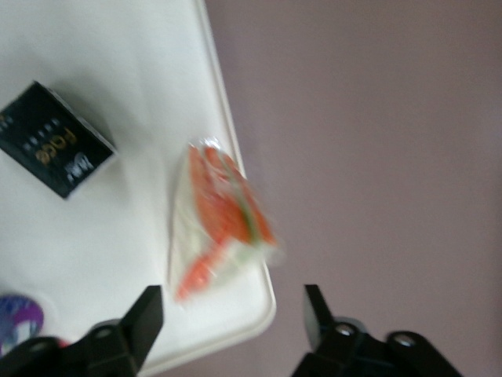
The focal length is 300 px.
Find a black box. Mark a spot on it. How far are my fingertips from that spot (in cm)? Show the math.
Where the fingertips would meet: pixel (235, 292), depth ≈ 15.5 cm
Black box: pixel (52, 149), depth ≈ 22.3 cm
Forward = object depth − fingertip depth = 22.3 − 15.5 = 6.8 cm
Right of the fingertips ≈ -14.0 cm
Down from the fingertips ≈ -8.3 cm
Total distance = √(forward² + right² + down²) = √(6.8² + (-14.0)² + (-8.3)²) = 17.6 cm
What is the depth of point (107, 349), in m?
0.092
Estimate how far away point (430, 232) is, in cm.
36.8
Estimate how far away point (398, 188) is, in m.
0.343
